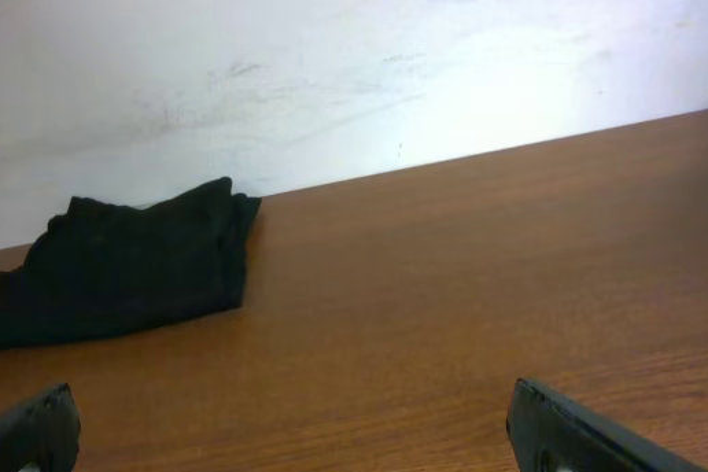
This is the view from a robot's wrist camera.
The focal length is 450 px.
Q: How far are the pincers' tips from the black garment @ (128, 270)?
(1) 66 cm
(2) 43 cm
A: (2)
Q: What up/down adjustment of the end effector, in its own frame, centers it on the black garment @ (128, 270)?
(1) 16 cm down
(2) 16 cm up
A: (1)
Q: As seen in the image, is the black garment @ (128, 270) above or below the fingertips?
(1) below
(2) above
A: (2)
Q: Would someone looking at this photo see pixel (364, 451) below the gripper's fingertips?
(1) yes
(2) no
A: (1)
